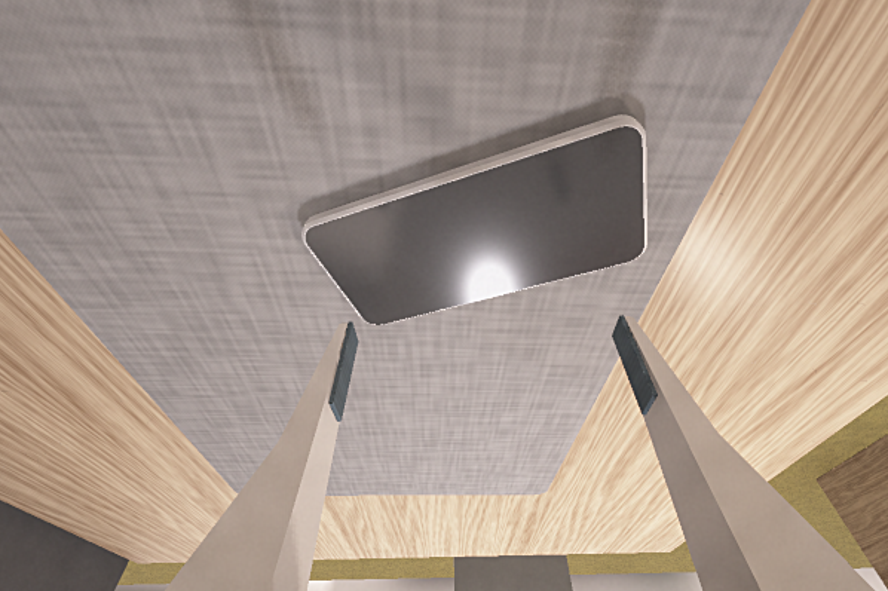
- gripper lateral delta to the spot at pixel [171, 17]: 4 in left
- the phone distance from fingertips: 2 in
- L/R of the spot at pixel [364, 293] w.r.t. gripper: left
